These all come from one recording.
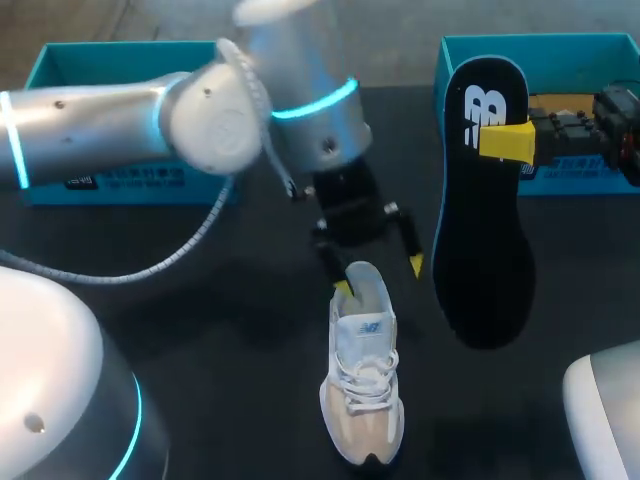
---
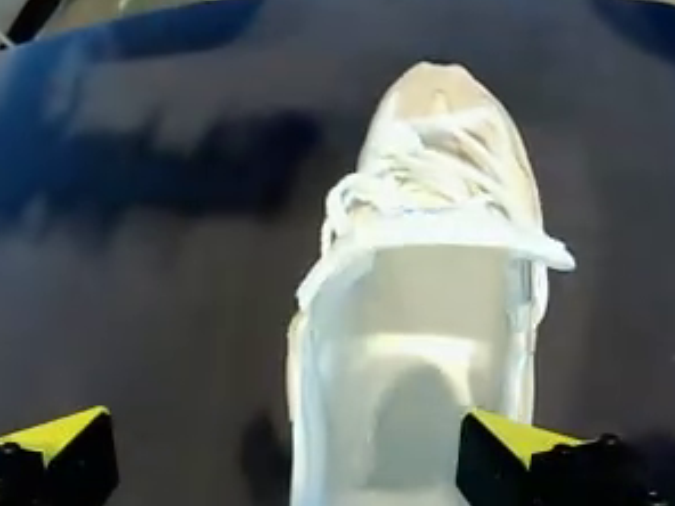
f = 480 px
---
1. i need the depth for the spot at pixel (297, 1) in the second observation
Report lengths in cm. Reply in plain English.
Roughly 37.3 centimeters from the viewpoint.
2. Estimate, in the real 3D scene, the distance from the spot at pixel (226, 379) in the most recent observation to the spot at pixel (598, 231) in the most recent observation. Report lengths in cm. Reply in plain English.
They're about 23.9 centimeters apart.
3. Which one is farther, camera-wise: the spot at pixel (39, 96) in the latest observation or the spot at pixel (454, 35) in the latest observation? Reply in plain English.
The spot at pixel (39, 96) in the latest observation is the more distant one.
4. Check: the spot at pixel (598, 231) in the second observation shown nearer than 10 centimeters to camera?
no
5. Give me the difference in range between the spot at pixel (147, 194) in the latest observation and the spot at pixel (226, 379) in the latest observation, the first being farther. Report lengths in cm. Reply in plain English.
Estimated 5.9 centimeters.
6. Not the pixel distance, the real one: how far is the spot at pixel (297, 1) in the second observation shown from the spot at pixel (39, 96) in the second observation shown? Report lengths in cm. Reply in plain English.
approx 28.1 centimeters
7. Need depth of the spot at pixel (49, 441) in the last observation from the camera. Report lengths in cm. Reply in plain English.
The depth is 7.6 centimeters.
